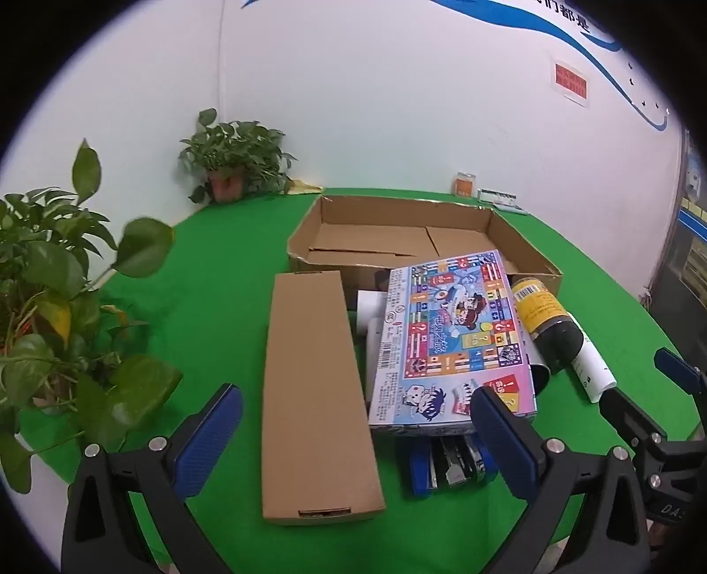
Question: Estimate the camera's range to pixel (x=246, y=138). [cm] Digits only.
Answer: 81.6

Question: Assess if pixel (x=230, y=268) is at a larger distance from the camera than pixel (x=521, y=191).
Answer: no

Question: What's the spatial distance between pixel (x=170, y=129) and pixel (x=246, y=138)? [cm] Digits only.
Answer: 30.5

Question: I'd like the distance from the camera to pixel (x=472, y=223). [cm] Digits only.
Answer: 60.1

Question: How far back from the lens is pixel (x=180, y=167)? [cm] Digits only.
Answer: 76.6

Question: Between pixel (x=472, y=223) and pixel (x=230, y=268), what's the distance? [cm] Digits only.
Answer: 57.5

